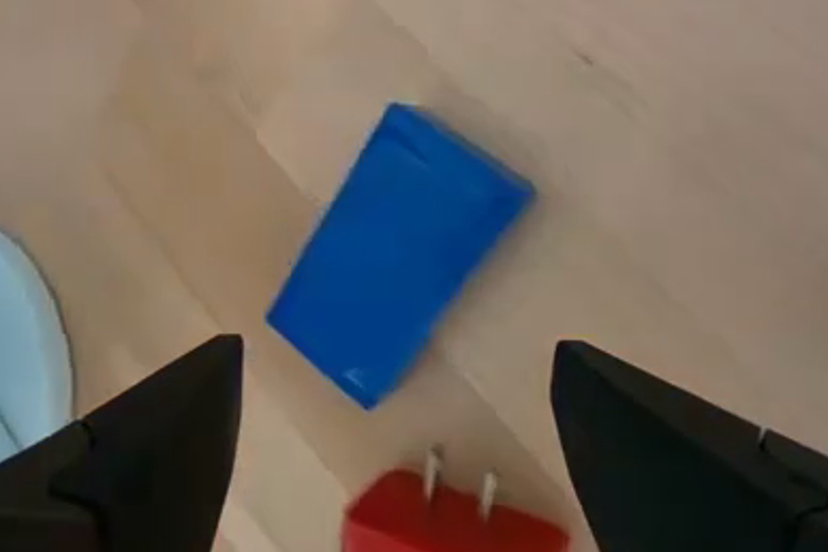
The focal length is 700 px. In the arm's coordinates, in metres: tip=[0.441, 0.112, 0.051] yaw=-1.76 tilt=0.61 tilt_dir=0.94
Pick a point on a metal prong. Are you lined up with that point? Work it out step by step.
Metal prong: pixel (488, 478)
Where the gripper would land if lowered straight down: (509, 309)
Error right in the picture ≈ -0.003 m
Error up in the picture ≈ -0.038 m
Picture right, in the arm's axes = (cos(yaw), sin(yaw)) = (cos(-1.76), sin(-1.76)) = (-0.188, -0.982)
Picture up, in the arm's axes = (-sin(yaw), cos(yaw)) = (0.982, -0.188)
Move = error right × picture right + error up × picture up = -0.003 × (-0.188, -0.982) + (-0.038) × (0.982, -0.188) = (-0.037, 0.010) m
Target = tip + move = (0.441, 0.112) + (-0.037, 0.010) = (0.404, 0.122) m
Length of the move = √((-0.037)² + 0.010²) = 0.038 m
Lined up (within 0.02 m)? 0.038 ≥ 0.02, so no
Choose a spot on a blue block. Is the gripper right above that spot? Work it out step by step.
Blue block: pixel (426, 204)
Where the gripper would land if lowered straight down: (509, 309)
Error right in the picture ≈ -0.013 m
Error up in the picture ≈ 0.024 m
Picture right, in the arm's axes = (cos(yaw), sin(yaw)) = (cos(-1.76), sin(-1.76)) = (-0.188, -0.982)
Picture up, in the arm's axes = (-sin(yaw), cos(yaw)) = (0.982, -0.188)
Move = error right × picture right + error up × picture up = -0.013 × (-0.188, -0.982) + 0.024 × (0.982, -0.188) = (0.026, 0.008) m
Target = tip + move = (0.441, 0.112) + (0.026, 0.008) = (0.467, 0.120) m
Length of the move = √(0.026² + 0.008²) = 0.027 m
Lined up (within 0.02 m)? 0.027 ≥ 0.02, so no
